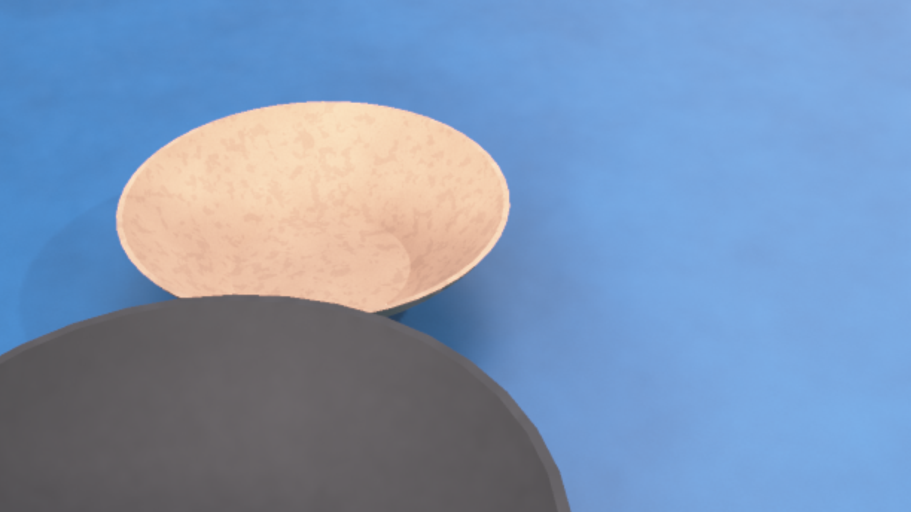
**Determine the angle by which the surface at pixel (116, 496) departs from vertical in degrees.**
around 51°

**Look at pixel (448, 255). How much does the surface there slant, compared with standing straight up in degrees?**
around 50°

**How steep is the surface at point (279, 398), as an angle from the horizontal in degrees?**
around 52°

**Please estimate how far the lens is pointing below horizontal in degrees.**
around 36°

